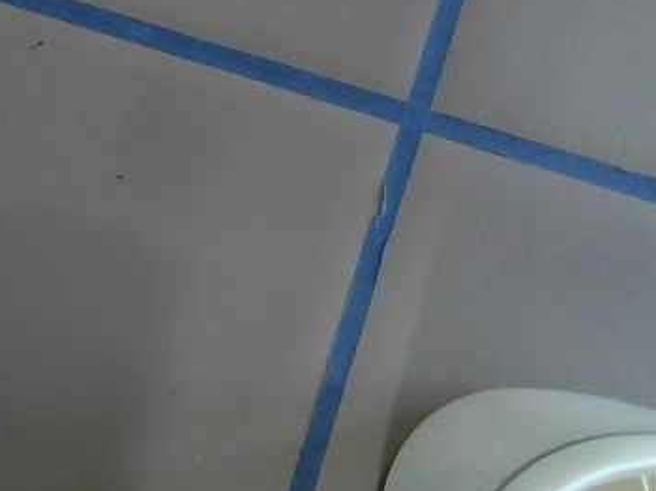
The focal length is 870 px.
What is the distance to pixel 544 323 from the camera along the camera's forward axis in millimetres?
376

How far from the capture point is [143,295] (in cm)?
35.4

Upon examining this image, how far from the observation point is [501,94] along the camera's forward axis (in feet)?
1.23

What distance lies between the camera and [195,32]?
1.173ft

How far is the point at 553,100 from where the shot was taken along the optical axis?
14.85 inches

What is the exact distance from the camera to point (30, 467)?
0.35m

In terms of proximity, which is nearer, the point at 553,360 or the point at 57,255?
the point at 57,255

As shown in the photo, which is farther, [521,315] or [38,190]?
[521,315]

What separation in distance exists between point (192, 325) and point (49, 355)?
0.06 metres

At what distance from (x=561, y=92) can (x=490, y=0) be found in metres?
0.05

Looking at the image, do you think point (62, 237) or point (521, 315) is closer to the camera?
point (62, 237)

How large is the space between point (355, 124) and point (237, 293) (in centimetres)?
8.6

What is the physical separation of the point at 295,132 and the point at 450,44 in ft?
0.25

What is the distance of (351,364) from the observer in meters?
0.36

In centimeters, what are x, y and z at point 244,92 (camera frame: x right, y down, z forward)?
(-3.5, -6.4, 36.0)

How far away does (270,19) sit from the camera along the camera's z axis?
36.2cm

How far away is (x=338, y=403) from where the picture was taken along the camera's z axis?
0.36 m

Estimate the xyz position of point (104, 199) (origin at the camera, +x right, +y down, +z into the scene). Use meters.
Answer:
(-0.093, -0.019, 0.352)

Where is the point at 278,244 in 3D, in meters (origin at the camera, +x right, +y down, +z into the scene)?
(-0.021, 0.000, 0.362)

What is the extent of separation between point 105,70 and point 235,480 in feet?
0.59

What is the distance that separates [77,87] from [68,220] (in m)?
0.06
